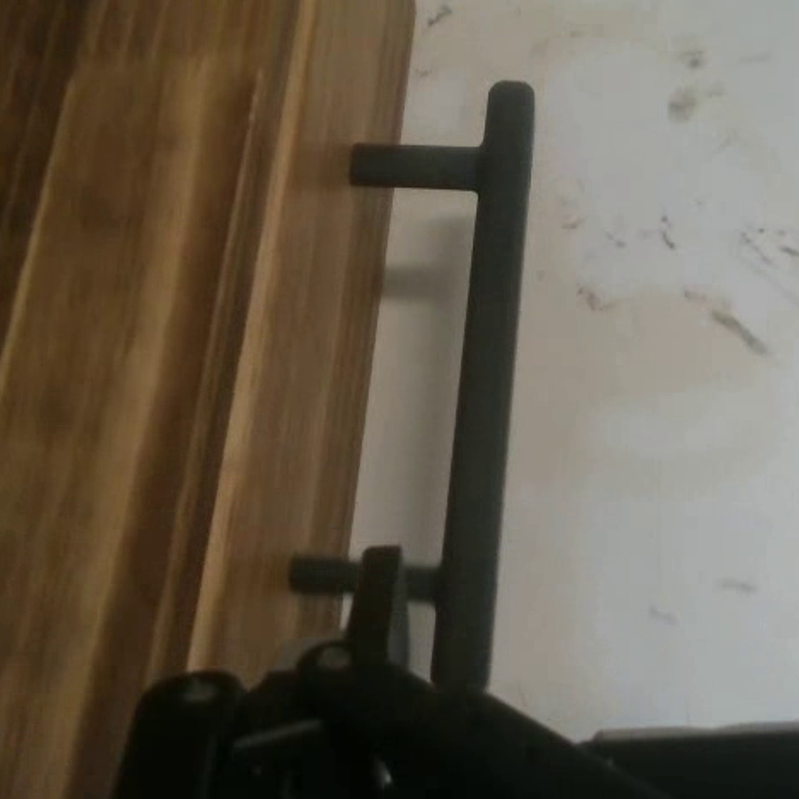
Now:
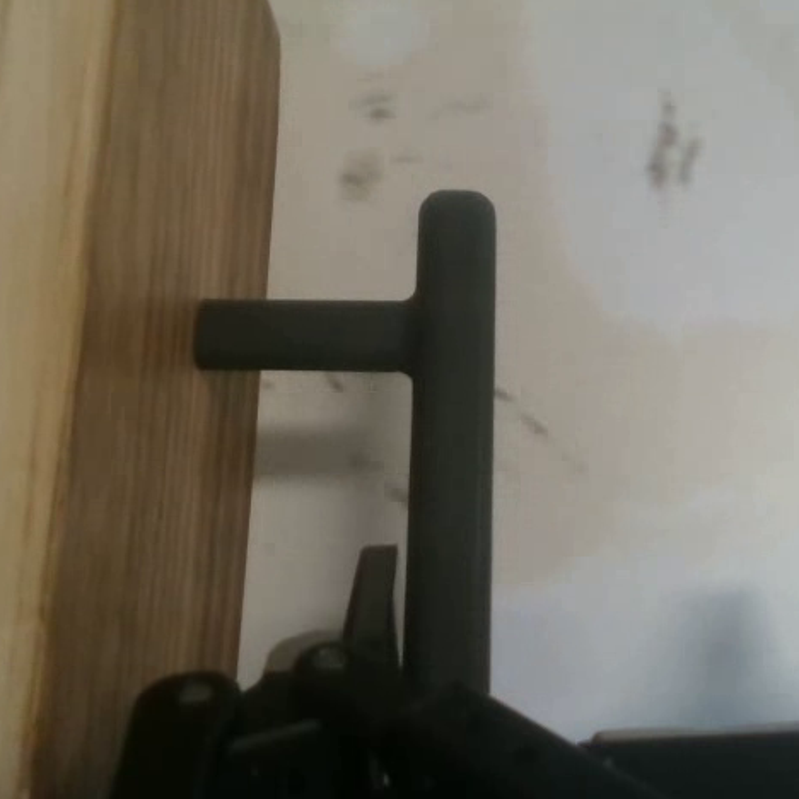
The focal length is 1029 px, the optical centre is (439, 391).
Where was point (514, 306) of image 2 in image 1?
[798, 194]
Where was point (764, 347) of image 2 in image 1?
out of view
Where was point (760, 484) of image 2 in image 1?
out of view
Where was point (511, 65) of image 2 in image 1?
[792, 31]
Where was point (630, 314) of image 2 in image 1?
out of view
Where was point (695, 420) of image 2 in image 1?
out of view
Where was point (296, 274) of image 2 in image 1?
[636, 172]
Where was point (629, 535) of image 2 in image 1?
out of view
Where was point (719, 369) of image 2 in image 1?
out of view
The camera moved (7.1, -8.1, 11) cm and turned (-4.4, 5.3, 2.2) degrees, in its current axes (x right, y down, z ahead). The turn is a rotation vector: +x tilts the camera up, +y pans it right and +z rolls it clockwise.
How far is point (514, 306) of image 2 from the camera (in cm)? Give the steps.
In image 1: (798, 194)
Lens distortion: small
With the camera's turn undone = (798, 194) rotated by (4.4, -5.3, -2.2) degrees = (691, 105)
Disparity in y = 105 − 306 = -201 px
Pixels from centre = 105 − 391 = -286 px
Depth = (focal length × move down − pixels from centre × move ahead) ÷ disparity = (1029 × (-8.1) − (-286) × 11) ÷ (-201) = (-8334.9 − (-3146)) ÷ (-201) = -5188.9 ÷ (-201) = 25.8 cm
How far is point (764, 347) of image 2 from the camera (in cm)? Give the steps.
In image 1: out of view, so can't triangulate
Depth by eye ≈ 25.4 cm
